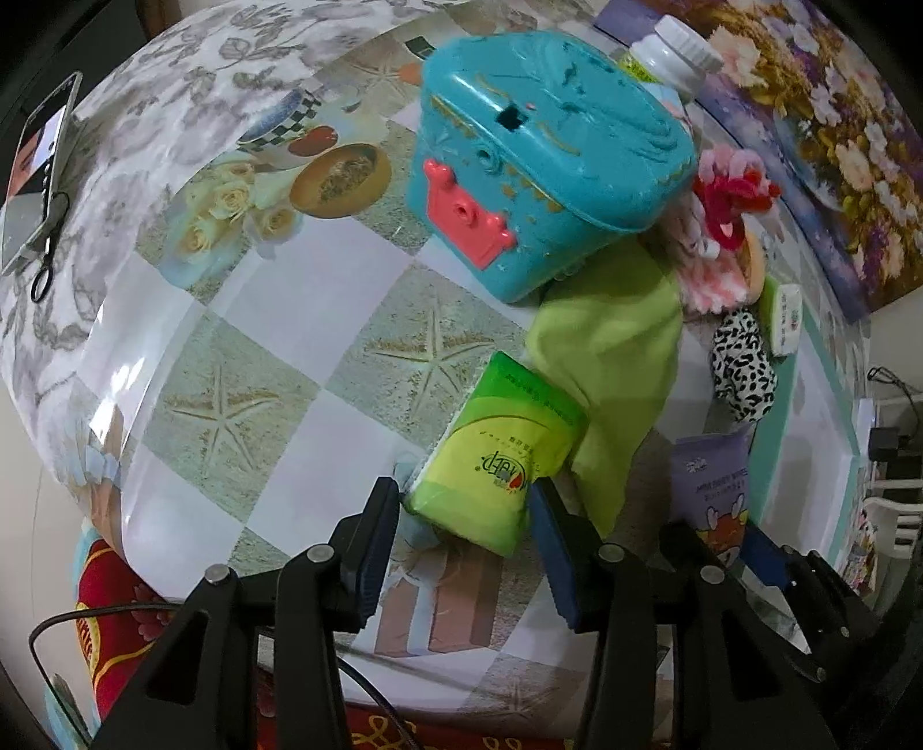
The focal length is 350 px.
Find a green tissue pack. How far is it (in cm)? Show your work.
Position in the image: (514, 433)
Edges: (454, 533), (543, 380)
Span in the image = sqrt((543 - 454)^2 + (533 - 380)^2) = 177 px
True span ≈ 6.1 cm
Depth = focal length * true span / span in the image = 350 * 6.1 / 177 = 12.1 cm
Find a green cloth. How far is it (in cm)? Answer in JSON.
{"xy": [604, 337], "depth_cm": 15.1}
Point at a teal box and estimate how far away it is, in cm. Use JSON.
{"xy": [543, 157], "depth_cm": 6.8}
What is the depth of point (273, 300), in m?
0.13
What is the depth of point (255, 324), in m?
0.12
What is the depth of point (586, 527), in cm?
9.2
